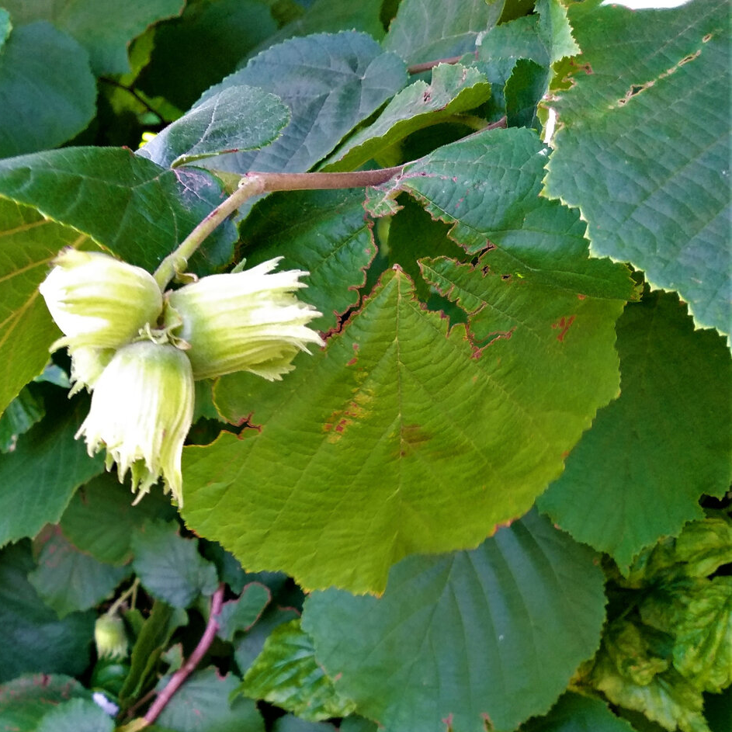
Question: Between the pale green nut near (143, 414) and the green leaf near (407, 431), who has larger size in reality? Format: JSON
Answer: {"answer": "green leaf"}

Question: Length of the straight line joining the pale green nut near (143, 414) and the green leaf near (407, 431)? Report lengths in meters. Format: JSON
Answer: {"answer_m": 0.067}

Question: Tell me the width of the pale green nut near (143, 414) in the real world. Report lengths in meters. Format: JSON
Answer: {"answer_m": 0.020}

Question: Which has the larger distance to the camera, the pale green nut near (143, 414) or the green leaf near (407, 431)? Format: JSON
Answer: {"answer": "green leaf"}

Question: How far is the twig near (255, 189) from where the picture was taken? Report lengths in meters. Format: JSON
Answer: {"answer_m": 0.219}

